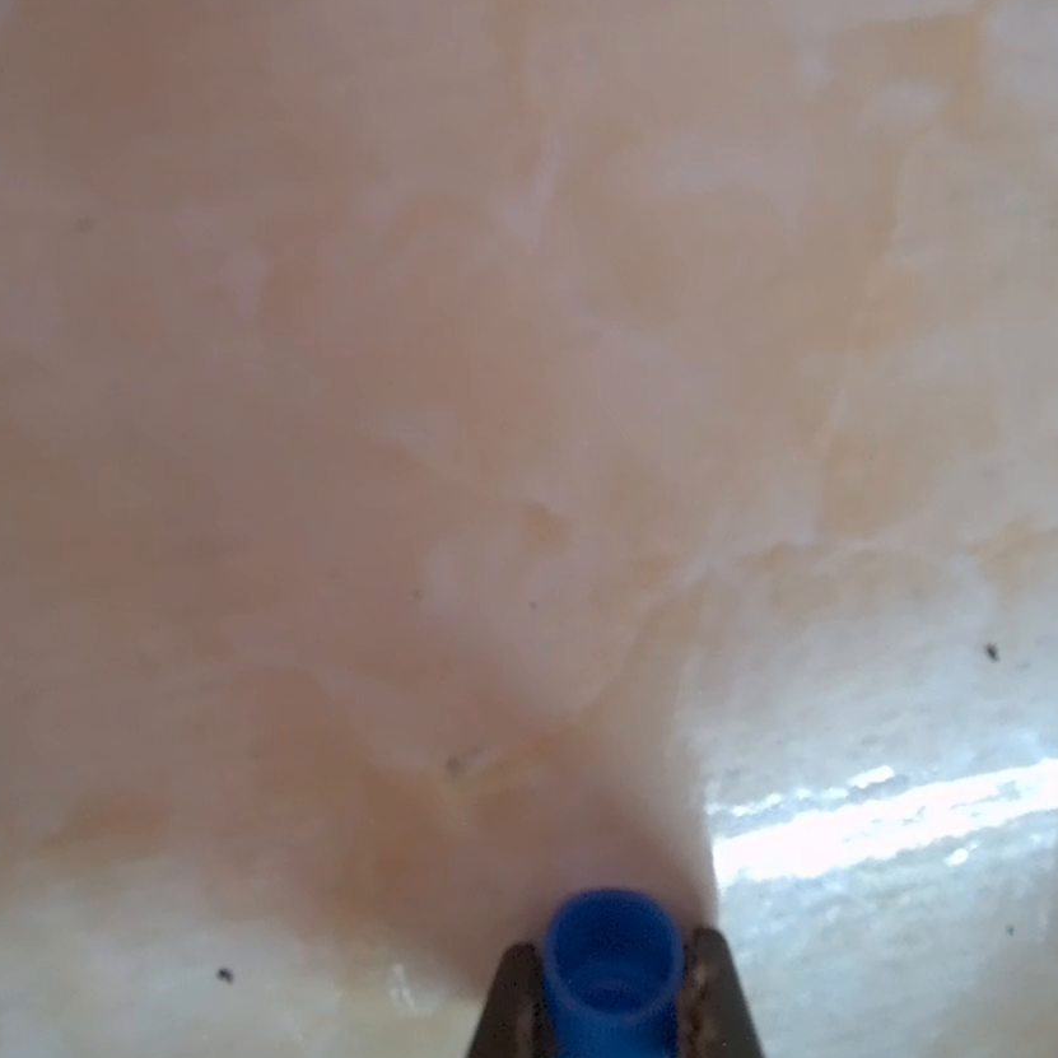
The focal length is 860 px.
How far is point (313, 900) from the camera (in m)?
0.094
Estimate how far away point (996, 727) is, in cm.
8.8
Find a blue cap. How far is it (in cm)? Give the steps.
Pixel: (613, 952)
Endpoints: (550, 1017), (676, 1017)
Apparent size = 676 − 550 = 126 px
Physical size ≈ 1.2 cm
Distance from the camera = focal length × physical size ÷ apparent size = 860 × 1.2 ÷ 126 = 8.2 cm
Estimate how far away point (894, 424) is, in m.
0.079
